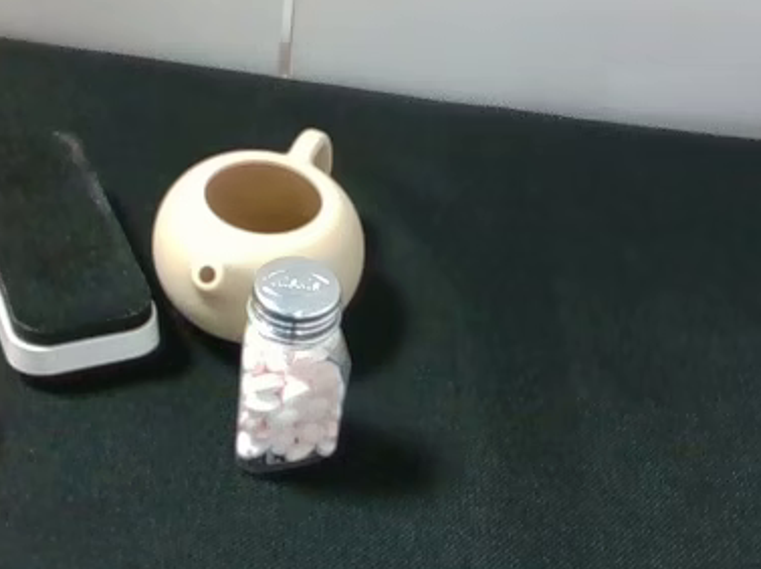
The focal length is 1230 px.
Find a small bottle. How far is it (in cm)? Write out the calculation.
Location: (295, 362)
Opposite edges: (241, 362), (347, 369)
Size in pixels = sqrt((347 - 241)^2 + (369 - 362)^2) = 106 px
Actual size ≈ 3.9 cm
Distance from the camera = focal length * actual size / size in pixels = 1230 * 3.9 / 106 = 45.3 cm
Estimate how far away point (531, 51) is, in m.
0.67
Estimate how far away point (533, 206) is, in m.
0.62
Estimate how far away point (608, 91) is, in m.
0.69
